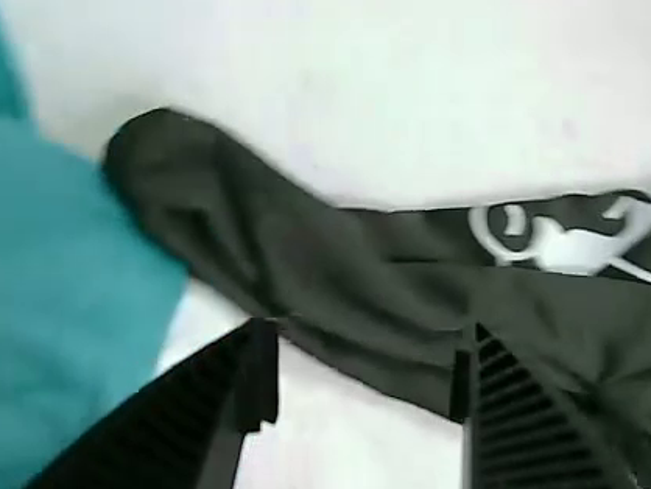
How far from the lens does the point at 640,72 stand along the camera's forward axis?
0.258 metres

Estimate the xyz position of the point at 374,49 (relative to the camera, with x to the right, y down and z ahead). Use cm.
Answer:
(1.9, -7.4, 26.8)

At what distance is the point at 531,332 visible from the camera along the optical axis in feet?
0.814

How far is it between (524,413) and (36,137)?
18.0 centimetres

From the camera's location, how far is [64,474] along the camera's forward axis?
0.092m

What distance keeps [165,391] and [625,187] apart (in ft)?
0.677

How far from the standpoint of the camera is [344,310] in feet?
0.813

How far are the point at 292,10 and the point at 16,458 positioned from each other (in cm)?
18.6

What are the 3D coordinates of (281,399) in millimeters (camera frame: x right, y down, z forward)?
(-18, 62, 281)

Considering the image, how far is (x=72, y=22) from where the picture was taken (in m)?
0.281

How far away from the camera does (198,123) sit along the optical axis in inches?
9.47

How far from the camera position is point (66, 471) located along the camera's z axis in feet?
0.302

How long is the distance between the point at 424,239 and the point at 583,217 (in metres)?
0.059

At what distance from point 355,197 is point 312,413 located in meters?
0.088

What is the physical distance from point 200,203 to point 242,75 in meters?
0.066

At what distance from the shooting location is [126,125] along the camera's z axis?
239mm

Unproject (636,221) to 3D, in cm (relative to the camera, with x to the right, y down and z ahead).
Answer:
(11.3, -0.8, 25.9)

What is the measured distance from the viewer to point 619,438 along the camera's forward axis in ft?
0.844

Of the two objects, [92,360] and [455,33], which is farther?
[455,33]

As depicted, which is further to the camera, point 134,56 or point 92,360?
point 134,56
